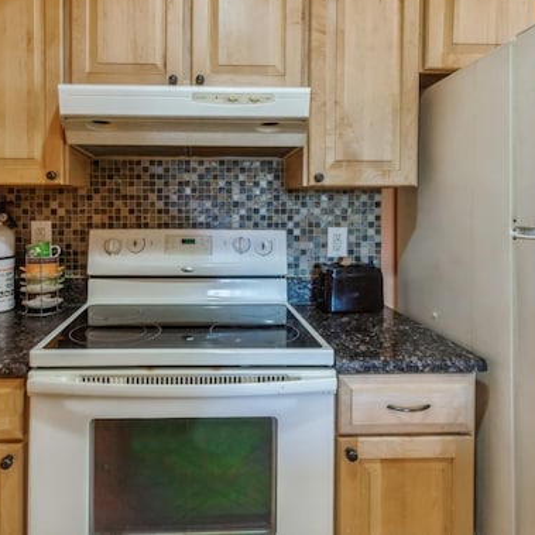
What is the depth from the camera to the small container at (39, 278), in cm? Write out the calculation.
Edges: (43, 241), (39, 315)
True size across the view ≈ 27.4 cm
Size in pixels = √((43 − 39)² + (315 − 241)²) = 74 px
Focal length ≈ 420 px
Distance = focal length × true size ÷ size in pixels = 420 × 27.4 ÷ 74 = 155.5 cm
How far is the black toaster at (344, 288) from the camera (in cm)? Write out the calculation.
Edges: (314, 288), (383, 288)
True size across the view ≈ 25.9 cm
Size in pixels = 383 − 314 = 69 px
Distance = focal length × true size ÷ size in pixels = 420 × 25.9 ÷ 69 = 157.7 cm
